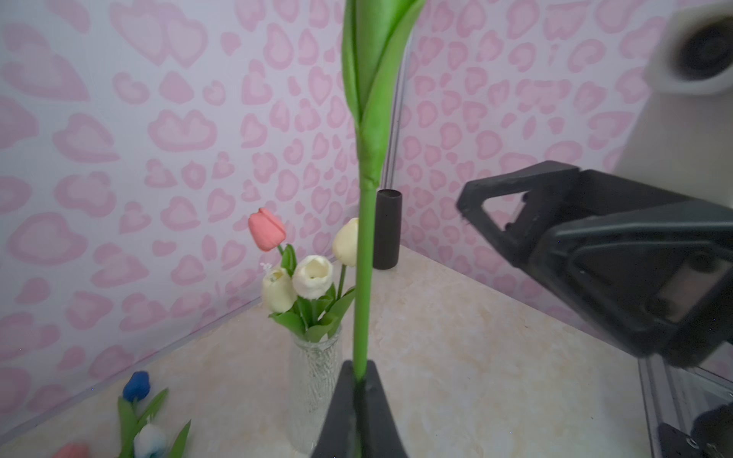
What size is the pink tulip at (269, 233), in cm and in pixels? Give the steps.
True span ≈ 4.4 cm
Edge pixels: (255, 213), (278, 246)
Apparent span = √((278 - 255)² + (246 - 213)²) = 40 px
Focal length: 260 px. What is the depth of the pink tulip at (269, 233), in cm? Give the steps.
Depth = focal length · true span / apparent span = 260 · 4.4 / 40 = 28.6 cm
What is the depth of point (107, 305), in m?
0.425
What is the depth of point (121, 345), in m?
0.458
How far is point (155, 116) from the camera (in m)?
0.402
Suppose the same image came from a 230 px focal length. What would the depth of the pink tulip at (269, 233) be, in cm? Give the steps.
Depth = focal length · true span / apparent span = 230 · 4.4 / 40 = 25.3 cm
